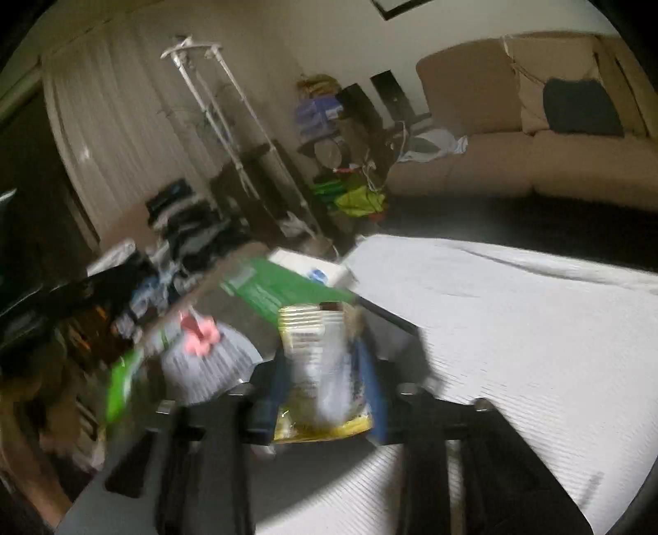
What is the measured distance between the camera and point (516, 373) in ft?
0.634

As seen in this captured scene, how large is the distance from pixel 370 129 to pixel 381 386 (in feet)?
6.159

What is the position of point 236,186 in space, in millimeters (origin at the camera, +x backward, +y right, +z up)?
(-1184, -444, 446)

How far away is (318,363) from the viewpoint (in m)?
0.121

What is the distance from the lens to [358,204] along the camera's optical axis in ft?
4.312

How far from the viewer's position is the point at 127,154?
99.7 cm

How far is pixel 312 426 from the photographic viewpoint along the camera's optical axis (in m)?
0.114

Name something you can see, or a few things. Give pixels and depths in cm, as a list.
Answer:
- crinkly yellow-and-white foil packet (319,371): 12.0 cm

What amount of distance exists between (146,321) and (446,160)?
4.158 feet

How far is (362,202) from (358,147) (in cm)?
55.2

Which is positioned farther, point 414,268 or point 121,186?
point 121,186

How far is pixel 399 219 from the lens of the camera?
1101mm

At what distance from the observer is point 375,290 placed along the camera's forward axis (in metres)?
0.429

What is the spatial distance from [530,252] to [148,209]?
124.7 centimetres

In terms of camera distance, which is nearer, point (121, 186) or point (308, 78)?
point (121, 186)

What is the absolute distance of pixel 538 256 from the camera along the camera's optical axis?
0.273 m

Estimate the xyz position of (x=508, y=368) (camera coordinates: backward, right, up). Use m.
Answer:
(-0.203, 0.198, -0.101)

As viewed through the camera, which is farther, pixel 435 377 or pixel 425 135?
pixel 425 135
